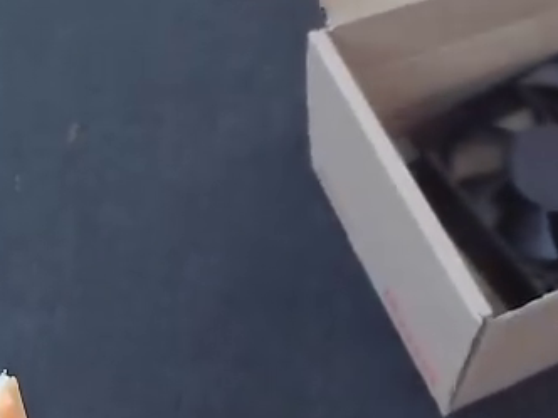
Query: For my depth test, please say which of the point at (31, 299) and the point at (189, 71) is the farther object.
Result: The point at (189, 71).
Query: What's the camera's distance to the point at (29, 141)?
Result: 41.8 cm.
Query: Distance of the point at (427, 93) from the lens?
Result: 38.0 cm.
Query: Okay, how far behind the point at (491, 360) does the point at (133, 120) sit?
Result: 12.7 cm.
Query: What's the camera's distance to the point at (150, 301)?
Result: 37.3 cm.
Query: Estimate the distance that separates the point at (150, 301) and the point at (189, 71).
Result: 12.2 cm.
Query: How far would I have to move to get from the point at (491, 360) to the point at (427, 93) in a straight line?
Result: 13.0 cm.
